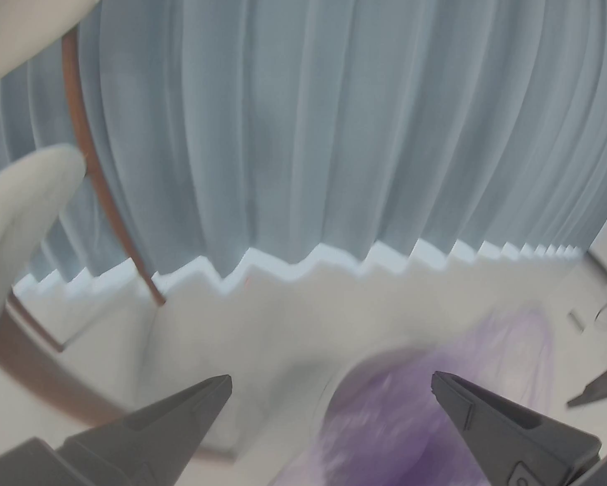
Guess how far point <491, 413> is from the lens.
About 1.5 in.

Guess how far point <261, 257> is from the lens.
About 26.6 in.

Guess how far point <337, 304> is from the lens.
About 21.8 in.

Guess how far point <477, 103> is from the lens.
About 17.6 in.

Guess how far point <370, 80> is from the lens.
About 16.0 in.

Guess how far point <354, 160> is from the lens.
About 20.6 in.

